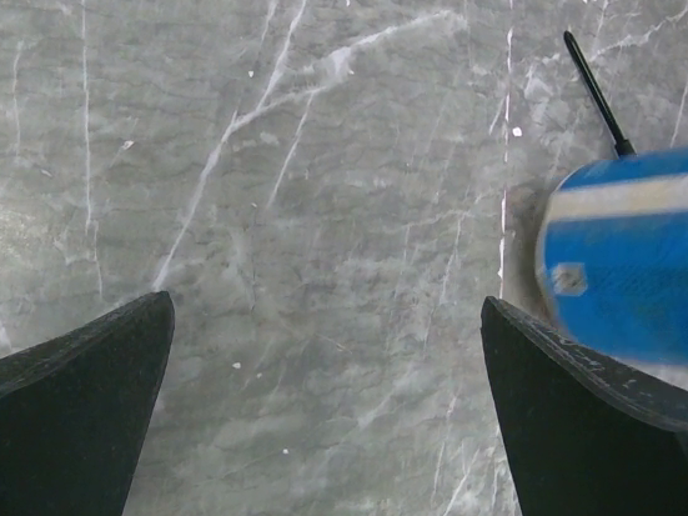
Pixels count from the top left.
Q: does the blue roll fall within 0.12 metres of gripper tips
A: no
